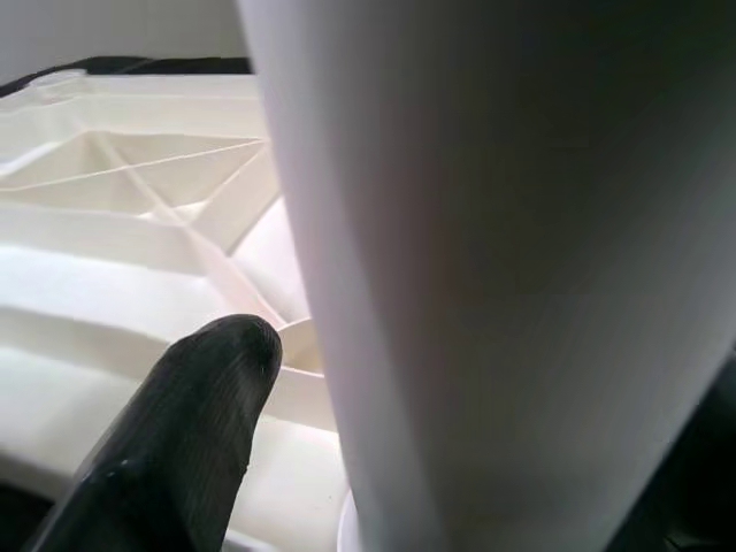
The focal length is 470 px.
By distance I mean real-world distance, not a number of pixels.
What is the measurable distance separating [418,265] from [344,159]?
2.7 centimetres

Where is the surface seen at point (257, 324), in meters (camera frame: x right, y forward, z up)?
(-0.021, 0.089, -0.011)

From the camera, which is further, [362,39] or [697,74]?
[362,39]

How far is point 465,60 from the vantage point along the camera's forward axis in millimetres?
62

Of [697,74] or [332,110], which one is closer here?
[697,74]

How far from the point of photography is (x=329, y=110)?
0.092m

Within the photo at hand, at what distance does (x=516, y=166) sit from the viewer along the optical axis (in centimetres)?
6.1

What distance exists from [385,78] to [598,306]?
0.152 feet

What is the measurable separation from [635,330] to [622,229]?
17mm

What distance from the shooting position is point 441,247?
7.3 centimetres

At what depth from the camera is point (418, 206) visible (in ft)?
0.241

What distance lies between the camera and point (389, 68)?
0.237ft

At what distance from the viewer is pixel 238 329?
80 mm

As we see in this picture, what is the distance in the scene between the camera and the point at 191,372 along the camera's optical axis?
6.8 centimetres

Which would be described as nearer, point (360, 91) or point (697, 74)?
point (697, 74)

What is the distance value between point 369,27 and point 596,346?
5.9 cm

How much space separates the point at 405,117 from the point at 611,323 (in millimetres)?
43

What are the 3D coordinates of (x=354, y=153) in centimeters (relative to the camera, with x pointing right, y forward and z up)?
(-0.3, 8.5, 2.1)

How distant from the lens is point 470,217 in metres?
0.067

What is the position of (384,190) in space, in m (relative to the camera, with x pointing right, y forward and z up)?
(0.003, 0.079, 0.013)
